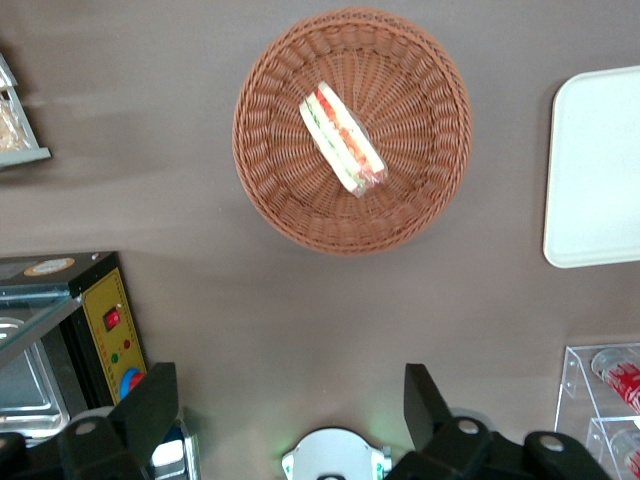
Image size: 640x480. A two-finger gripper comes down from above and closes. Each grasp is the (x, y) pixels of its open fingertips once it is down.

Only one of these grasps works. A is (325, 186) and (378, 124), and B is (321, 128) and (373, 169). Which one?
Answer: A

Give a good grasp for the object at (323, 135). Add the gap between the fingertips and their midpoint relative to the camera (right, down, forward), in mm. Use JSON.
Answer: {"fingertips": [[319, 164], [374, 129]], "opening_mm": 72, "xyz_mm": [27, -110, 436]}

